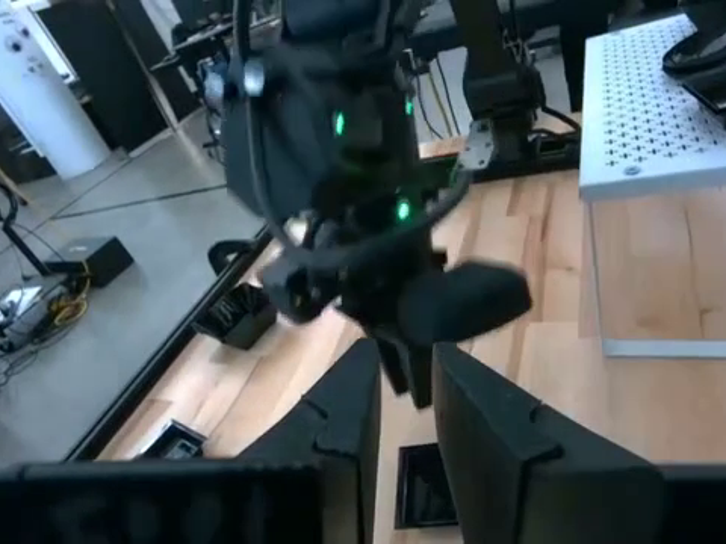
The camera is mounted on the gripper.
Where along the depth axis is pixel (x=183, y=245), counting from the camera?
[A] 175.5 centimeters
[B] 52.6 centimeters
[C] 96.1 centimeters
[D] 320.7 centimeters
[D] 320.7 centimeters
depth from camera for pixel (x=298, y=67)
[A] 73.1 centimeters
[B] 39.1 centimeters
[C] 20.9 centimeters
[C] 20.9 centimeters
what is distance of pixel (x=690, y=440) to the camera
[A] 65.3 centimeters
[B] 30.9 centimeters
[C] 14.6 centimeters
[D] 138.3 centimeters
[B] 30.9 centimeters
